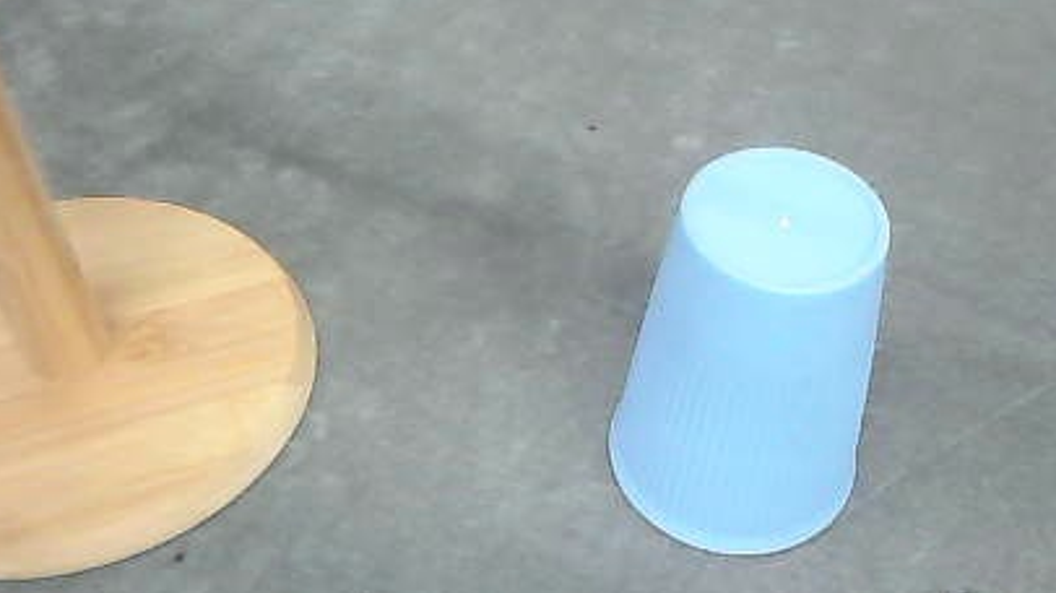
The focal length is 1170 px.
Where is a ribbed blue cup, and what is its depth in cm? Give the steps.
Pixel: (734, 427)
Opposite edges: (717, 548), (780, 150)
Size in the image = √((780 − 717)² + (548 − 150)²) = 403 px
Physical size ≈ 12.5 cm
Depth = focal length × physical size / size in the image = 1170 × 12.5 / 403 = 36.3 cm
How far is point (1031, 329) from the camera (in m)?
0.450
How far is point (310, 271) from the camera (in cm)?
43.3
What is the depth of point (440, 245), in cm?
44.8
